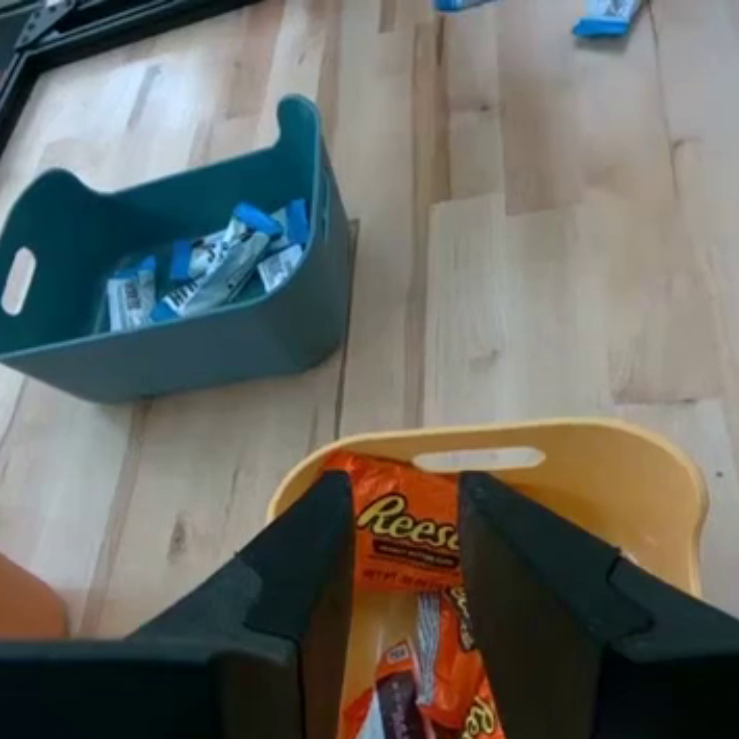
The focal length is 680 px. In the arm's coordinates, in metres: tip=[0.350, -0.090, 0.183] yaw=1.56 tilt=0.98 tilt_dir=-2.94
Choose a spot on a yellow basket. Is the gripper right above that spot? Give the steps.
Yellow basket: at (588, 469)
Spot straight below the gripper: (522, 691)
Gap right in the image ≈ 0.037 m
Gap up in the image ≈ 0.060 m
Image right, in the arm's axes = (cos(yaw), sin(yaw)) = (cos(1.56), sin(1.56)) = (0.011, 1.000)
Image up, in the arm's axes = (-sin(yaw), cos(yaw)) = (-1.000, 0.011)
Move = gap right × image right + gap up × image up = 0.037 × (0.011, 1.000) + 0.060 × (-1.000, 0.011) = (-0.060, 0.038) m
Goal = tip + move = (0.350, -0.090) + (-0.060, 0.038) = (0.290, -0.052) m
Length of the move = √((-0.060)² + 0.038²) = 0.071 m
Lined up (within 0.02 m)? 0.071 ≥ 0.02, so no
